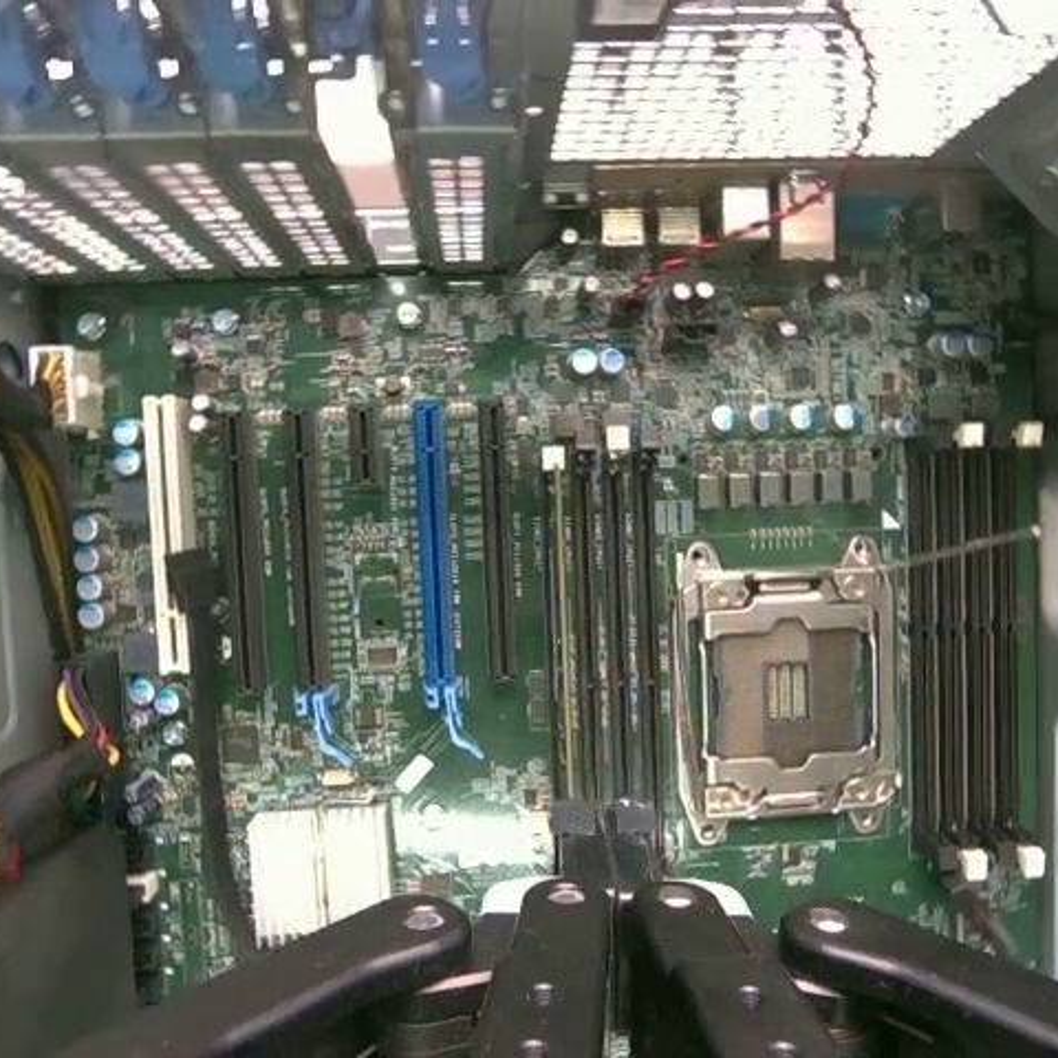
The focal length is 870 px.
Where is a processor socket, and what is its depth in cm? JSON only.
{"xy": [785, 695], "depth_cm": 29.4}
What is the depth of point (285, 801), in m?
0.286
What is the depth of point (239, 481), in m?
0.271
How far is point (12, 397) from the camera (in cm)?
21.6
